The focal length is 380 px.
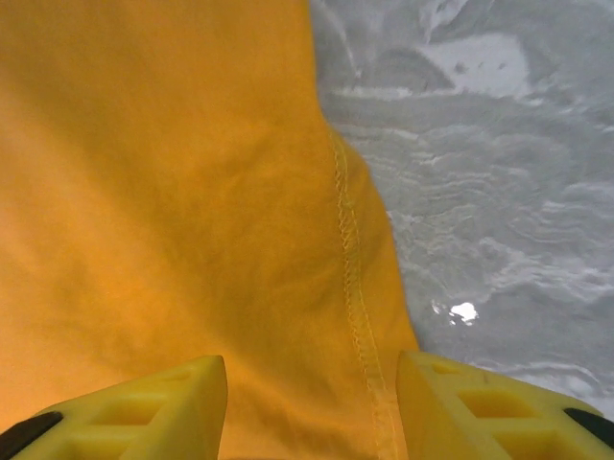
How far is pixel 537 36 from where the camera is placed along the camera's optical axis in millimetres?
117

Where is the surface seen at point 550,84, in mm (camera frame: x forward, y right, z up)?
(118, 77, 46)

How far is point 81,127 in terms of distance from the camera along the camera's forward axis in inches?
4.75

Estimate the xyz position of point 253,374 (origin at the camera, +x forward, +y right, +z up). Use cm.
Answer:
(12.5, -1.8, -4.8)

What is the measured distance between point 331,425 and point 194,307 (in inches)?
2.41

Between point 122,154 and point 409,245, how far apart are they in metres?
0.099

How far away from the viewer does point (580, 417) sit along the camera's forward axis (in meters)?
0.060

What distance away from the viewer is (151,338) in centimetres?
12.8

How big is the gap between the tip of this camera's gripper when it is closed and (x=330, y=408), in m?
0.041

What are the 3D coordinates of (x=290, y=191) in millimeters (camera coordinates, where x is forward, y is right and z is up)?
(120, -6, 13)

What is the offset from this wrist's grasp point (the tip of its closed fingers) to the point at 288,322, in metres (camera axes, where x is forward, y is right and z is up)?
(0.032, -0.008, 0.005)

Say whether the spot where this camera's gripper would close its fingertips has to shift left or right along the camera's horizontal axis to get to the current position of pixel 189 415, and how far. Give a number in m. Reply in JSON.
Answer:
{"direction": "left", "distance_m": 0.023}

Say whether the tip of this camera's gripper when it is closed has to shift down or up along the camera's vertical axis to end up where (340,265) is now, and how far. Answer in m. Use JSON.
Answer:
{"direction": "up", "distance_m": 0.024}

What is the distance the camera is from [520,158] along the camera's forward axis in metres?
0.121

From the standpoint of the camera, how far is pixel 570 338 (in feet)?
0.414

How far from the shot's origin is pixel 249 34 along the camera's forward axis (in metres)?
0.117

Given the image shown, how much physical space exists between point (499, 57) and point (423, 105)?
28mm

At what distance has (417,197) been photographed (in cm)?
12.3

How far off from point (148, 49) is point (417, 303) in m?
0.121

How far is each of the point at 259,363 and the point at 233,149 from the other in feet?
0.234

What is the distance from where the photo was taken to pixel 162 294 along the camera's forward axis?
12.6cm
